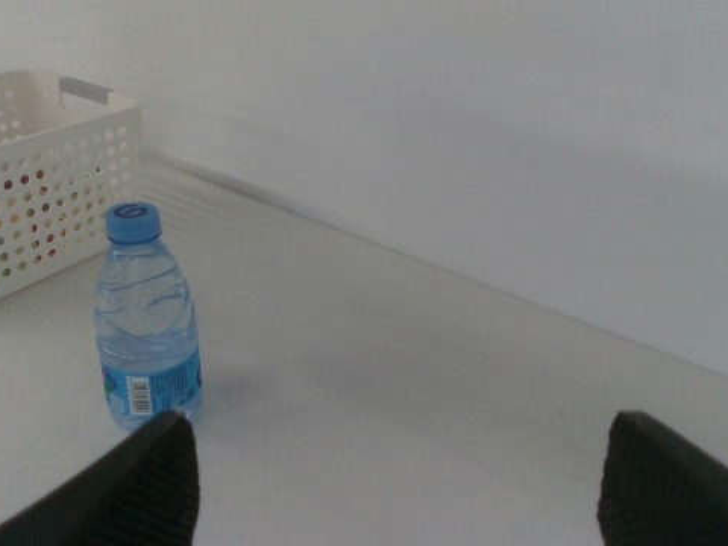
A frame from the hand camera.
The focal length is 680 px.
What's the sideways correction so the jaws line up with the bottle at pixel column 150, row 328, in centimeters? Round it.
15 centimeters left.
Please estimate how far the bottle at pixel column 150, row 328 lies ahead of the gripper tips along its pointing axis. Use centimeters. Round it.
About 30 centimeters.
